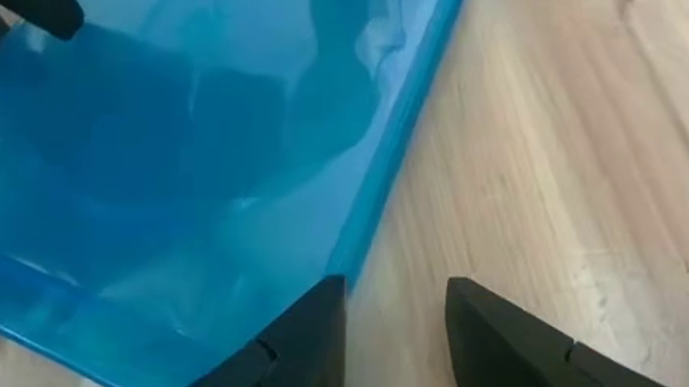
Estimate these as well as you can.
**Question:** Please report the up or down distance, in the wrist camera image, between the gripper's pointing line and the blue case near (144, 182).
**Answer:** Up by 0.4 inches

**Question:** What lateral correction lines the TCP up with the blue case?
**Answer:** Left by 2.7 inches

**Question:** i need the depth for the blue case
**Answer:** 5.7 inches

